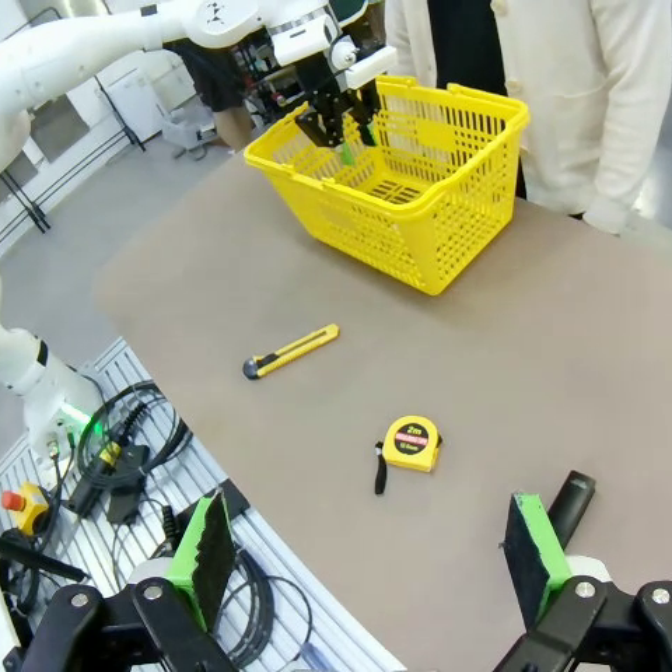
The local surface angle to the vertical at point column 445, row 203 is 14°.
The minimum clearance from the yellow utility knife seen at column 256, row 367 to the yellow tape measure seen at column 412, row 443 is 6.9 inches.
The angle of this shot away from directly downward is 42°.
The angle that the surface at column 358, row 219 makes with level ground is 82°.
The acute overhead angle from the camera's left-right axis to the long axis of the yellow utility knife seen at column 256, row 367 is 17°.
